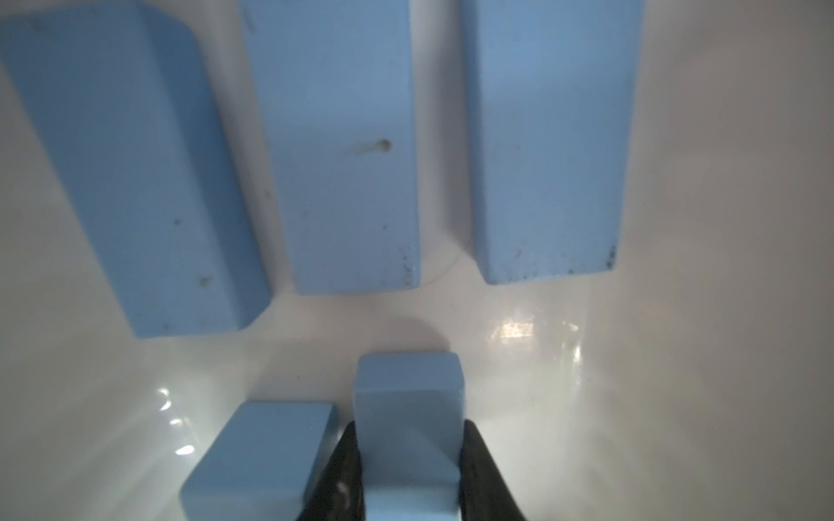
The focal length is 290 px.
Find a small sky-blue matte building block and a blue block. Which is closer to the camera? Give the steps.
Small sky-blue matte building block: at (406, 387), depth ≈ 7.4 cm
Blue block: at (328, 51), depth ≈ 5.0 cm
Depths: 5.0 < 7.4
Closer to the camera: blue block
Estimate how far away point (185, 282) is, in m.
0.065
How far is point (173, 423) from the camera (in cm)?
9.5
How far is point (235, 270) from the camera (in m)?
0.067
